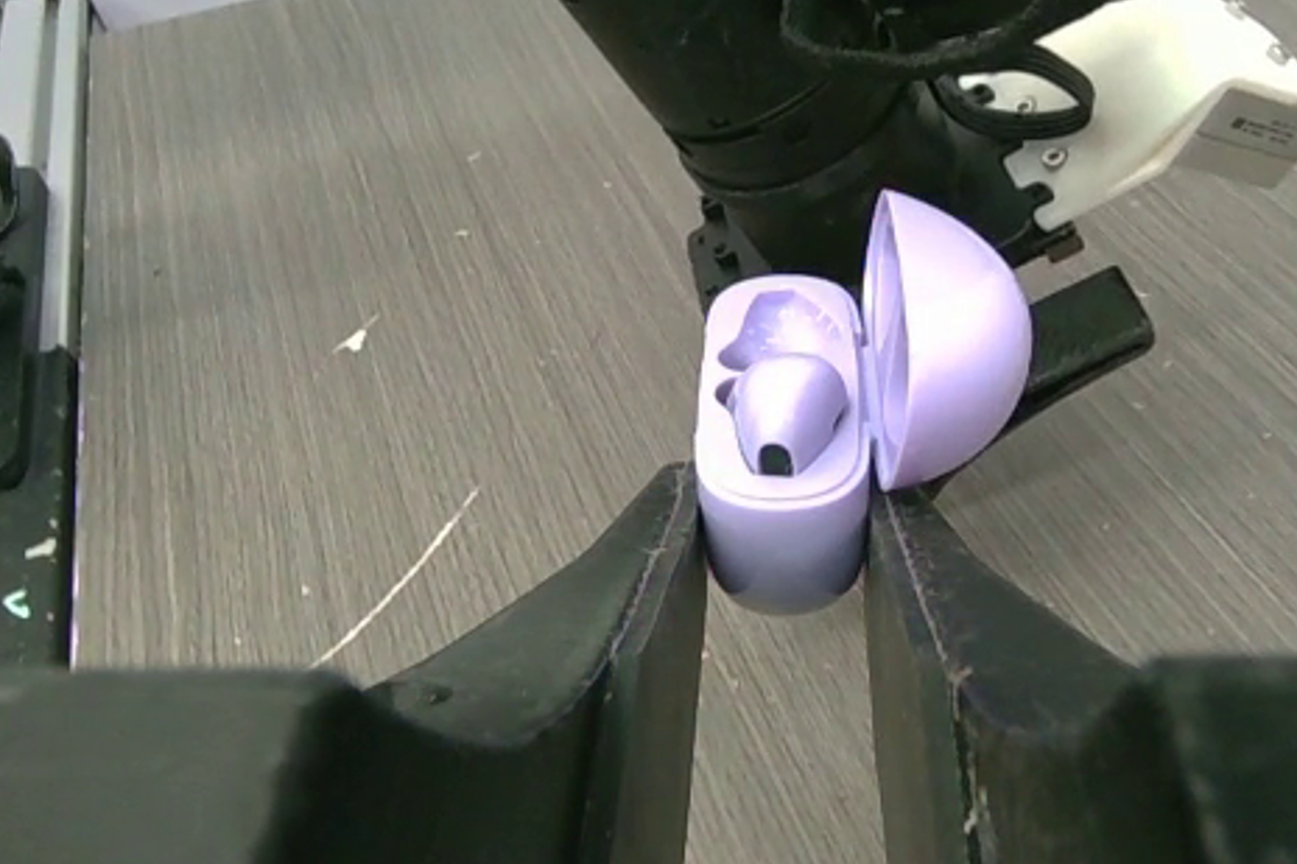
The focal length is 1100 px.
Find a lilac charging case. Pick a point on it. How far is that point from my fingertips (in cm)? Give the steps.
Where the fingertips would meet: pixel (785, 494), depth ≈ 14.9 cm
Lilac charging case: pixel (831, 398), depth ≈ 12.7 cm
Forward = object depth - fingertip depth = 12.7 - 14.9 = -2.2 cm
Right of the fingertips ≈ 0.6 cm
Down from the fingertips ≈ -1.4 cm
Total distance = sqrt(forward^2 + right^2 + down^2) = sqrt((-2.2)^2 + 0.6^2 + (-1.4)^2) = 2.7 cm
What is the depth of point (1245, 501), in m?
0.35
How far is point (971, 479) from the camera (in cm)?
36.0
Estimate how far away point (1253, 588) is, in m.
0.33
